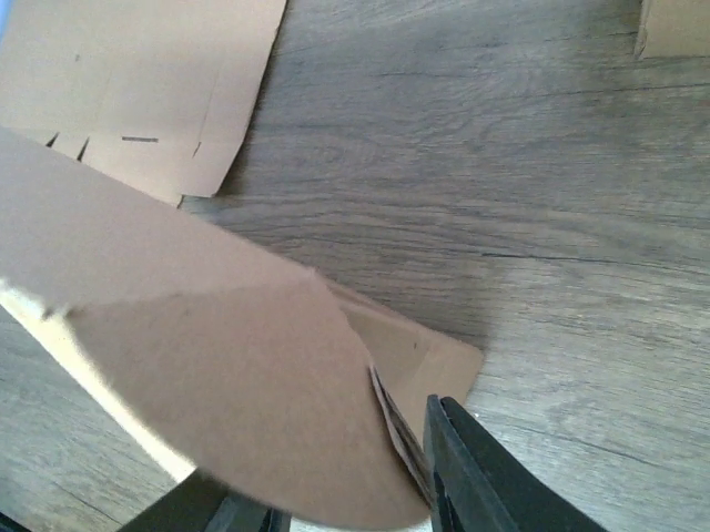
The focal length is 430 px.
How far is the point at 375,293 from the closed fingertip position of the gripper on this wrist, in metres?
0.22

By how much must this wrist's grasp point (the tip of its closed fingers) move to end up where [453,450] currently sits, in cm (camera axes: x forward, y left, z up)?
(-2.0, -1.6, 0.2)

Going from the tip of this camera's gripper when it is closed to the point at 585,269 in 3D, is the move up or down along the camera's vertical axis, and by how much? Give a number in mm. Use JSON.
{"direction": "up", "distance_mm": 32}

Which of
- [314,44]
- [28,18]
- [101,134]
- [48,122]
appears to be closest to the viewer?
[314,44]

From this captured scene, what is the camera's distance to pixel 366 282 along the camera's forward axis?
0.32m

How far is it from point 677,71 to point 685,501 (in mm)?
241

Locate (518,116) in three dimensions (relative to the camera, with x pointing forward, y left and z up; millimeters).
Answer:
(293, -113, 102)

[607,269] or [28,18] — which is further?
[28,18]

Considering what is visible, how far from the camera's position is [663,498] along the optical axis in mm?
220

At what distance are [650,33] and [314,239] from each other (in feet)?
0.82

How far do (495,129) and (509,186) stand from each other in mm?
44

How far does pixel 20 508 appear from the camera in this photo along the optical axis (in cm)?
42.2

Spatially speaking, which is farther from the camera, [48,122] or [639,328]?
[48,122]

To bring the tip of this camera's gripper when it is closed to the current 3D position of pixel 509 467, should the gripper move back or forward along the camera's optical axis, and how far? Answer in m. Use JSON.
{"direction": "back", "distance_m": 0.032}

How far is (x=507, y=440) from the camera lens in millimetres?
256

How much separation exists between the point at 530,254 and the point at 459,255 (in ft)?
0.15

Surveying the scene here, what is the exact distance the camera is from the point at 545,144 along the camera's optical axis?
0.28m

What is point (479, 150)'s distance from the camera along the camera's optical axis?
300 mm

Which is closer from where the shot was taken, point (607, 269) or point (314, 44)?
point (607, 269)

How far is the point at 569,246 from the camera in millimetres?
263

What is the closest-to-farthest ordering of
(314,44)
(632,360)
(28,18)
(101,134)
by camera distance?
(632,360)
(314,44)
(101,134)
(28,18)

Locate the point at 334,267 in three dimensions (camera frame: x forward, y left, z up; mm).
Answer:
(330, 14, -1)

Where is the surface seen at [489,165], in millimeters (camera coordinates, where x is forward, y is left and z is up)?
(295, -93, 69)

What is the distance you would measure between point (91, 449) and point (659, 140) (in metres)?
0.51

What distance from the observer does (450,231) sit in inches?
11.68

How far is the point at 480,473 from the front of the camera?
0.206ft

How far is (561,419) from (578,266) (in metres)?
0.09
